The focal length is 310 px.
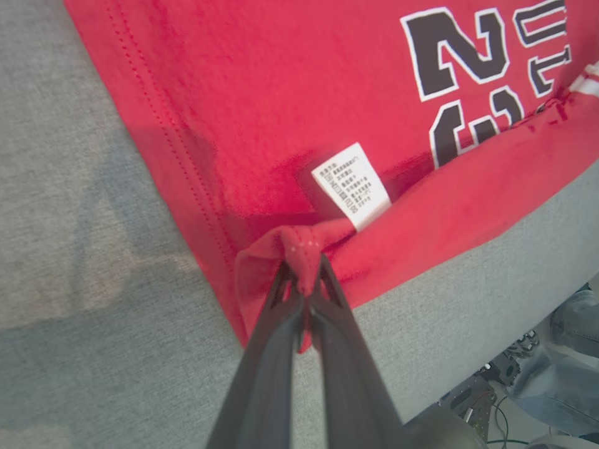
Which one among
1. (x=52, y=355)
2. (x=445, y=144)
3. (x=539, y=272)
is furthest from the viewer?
(x=539, y=272)

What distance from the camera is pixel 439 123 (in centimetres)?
17.3

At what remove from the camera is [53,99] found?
116 millimetres

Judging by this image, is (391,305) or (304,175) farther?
(391,305)

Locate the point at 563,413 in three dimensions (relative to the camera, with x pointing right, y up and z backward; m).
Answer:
(0.465, -0.333, -0.481)

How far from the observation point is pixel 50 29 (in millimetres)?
114

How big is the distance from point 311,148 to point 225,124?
4.1 centimetres

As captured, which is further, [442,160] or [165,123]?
[442,160]

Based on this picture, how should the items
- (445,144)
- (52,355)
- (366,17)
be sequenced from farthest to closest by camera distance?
(445,144), (366,17), (52,355)

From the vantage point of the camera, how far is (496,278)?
236mm

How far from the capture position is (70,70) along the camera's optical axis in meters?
0.117

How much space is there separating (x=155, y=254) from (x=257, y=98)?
80 mm

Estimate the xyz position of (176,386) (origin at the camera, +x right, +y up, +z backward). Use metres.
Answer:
(-0.058, -0.077, -0.142)

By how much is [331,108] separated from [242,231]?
73mm

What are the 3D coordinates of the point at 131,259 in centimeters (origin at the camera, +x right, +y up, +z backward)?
(-7.0, -1.5, -12.9)

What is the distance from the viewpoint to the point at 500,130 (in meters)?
0.188

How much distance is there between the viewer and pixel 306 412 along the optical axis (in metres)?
0.177

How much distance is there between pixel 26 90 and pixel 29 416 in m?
0.128

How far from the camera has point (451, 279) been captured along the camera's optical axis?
0.706 feet

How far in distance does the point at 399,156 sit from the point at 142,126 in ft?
0.406

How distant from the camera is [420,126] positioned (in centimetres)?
16.9

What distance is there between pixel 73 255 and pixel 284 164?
94mm

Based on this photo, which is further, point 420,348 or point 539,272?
point 539,272
